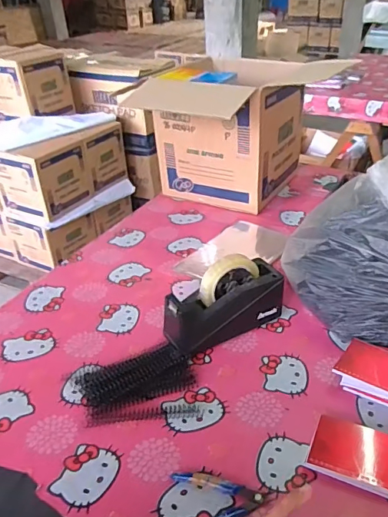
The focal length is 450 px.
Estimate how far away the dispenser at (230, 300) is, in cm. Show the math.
Endpoints: (163, 330), (283, 277)
Physical size ≈ 21.8 cm
Apparent size = √((283 − 163)² + (330 − 277)²) = 131 px
Distance = focal length × physical size / apparent size = 450 × 21.8 / 131 = 74.9 cm
